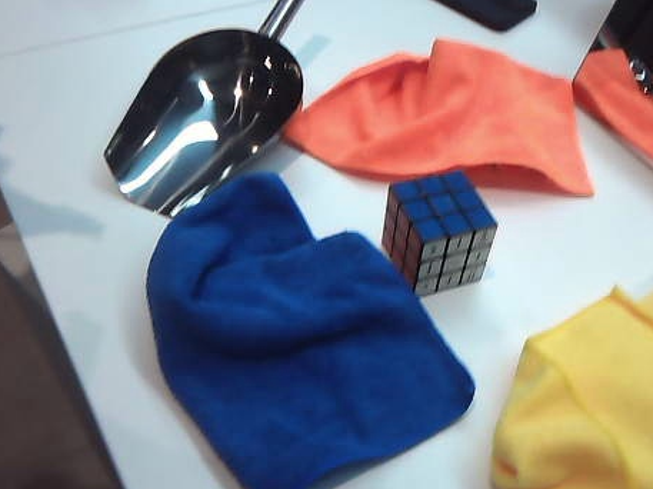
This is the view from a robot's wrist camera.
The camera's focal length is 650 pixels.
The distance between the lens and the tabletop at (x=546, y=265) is 49.2 cm.
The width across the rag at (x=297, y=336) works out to 15.1 cm.
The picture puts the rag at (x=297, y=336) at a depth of 39.0 cm.
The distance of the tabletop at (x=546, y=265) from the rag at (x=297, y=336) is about 20.4 cm.
